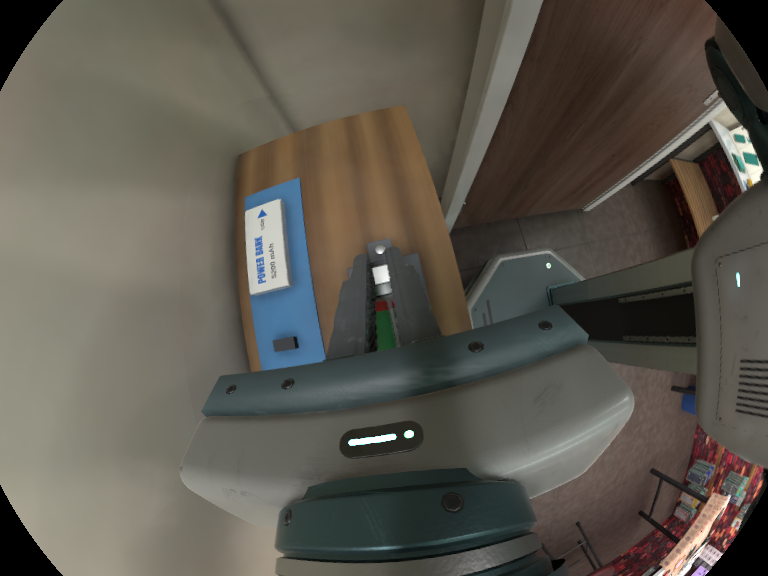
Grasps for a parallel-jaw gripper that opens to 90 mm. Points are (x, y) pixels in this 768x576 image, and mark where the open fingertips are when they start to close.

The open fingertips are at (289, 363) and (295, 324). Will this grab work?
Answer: Yes

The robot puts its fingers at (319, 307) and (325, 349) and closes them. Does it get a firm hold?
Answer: No

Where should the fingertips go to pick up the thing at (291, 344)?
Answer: [[284, 326], [290, 360]]

